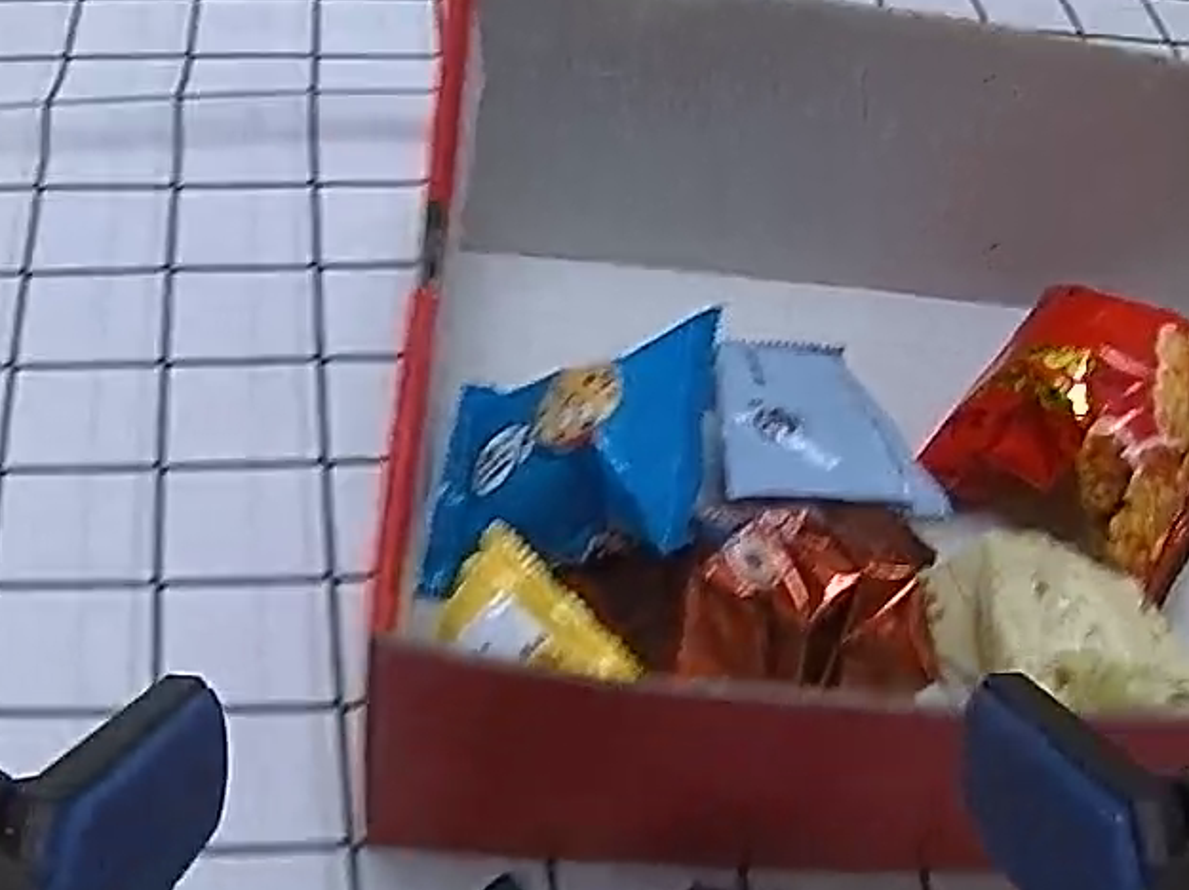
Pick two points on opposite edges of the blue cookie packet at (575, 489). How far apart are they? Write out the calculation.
Real span ≈ 4.8 cm
Opposite edges: (554, 372), (588, 556)
Span in pixels = sqrt((588 - 554)^2 + (556 - 372)^2) = 187 px
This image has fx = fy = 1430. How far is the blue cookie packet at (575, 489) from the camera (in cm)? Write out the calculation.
Distance = focal length * real span / span in pixels = 1430 * 4.8 / 187 = 36.7 cm
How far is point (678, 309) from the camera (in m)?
0.458
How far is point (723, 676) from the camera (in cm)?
32.5
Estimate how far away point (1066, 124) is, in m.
0.422
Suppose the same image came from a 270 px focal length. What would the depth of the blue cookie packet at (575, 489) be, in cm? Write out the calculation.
Distance = focal length * real span / span in pixels = 270 * 4.8 / 187 = 6.9 cm
